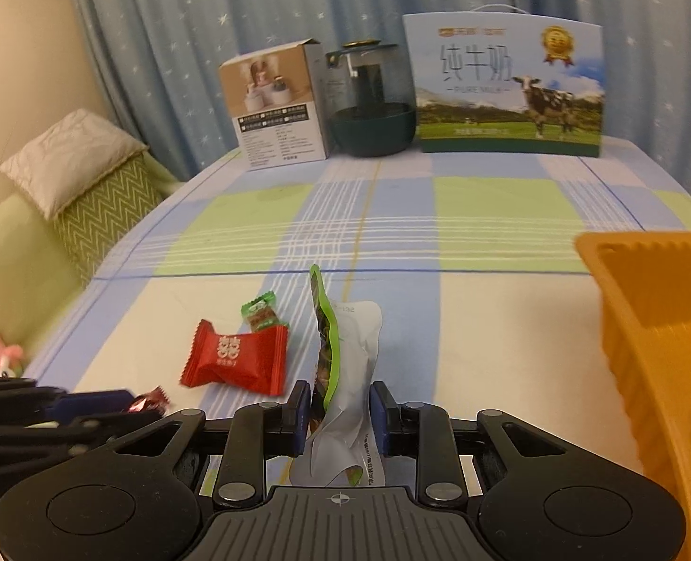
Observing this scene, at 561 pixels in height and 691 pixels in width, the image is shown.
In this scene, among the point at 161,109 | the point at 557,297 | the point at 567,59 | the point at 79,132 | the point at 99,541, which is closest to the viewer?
the point at 99,541

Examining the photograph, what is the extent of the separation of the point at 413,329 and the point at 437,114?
33.5cm

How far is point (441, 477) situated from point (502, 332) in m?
0.175

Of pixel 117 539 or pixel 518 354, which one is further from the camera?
pixel 518 354

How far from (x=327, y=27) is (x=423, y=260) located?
0.682 metres

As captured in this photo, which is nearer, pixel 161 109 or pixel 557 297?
pixel 557 297

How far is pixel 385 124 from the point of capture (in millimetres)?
447

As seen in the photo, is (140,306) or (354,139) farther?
(354,139)

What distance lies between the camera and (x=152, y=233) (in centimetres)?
43.3

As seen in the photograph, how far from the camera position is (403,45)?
1.336 feet

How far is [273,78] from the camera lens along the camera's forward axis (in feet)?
1.442

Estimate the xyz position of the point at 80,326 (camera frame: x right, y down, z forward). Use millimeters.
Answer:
(-295, 45, 311)

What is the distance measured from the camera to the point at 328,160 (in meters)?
0.507

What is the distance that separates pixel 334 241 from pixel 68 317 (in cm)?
33.3

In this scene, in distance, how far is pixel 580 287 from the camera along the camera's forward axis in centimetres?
22.7

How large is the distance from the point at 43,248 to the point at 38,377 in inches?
36.09

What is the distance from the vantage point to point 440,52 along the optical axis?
376 mm

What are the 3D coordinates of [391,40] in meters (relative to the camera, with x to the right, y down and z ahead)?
(0.101, -0.519, 0.633)

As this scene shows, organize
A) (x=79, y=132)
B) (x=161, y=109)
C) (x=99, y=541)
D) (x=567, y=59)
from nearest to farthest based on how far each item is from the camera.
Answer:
1. (x=99, y=541)
2. (x=567, y=59)
3. (x=79, y=132)
4. (x=161, y=109)

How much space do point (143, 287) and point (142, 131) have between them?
120.0 cm

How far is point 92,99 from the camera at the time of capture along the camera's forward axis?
42.78 inches

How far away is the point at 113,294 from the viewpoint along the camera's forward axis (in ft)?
1.122

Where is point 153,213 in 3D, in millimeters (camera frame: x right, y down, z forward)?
(-300, -111, 494)
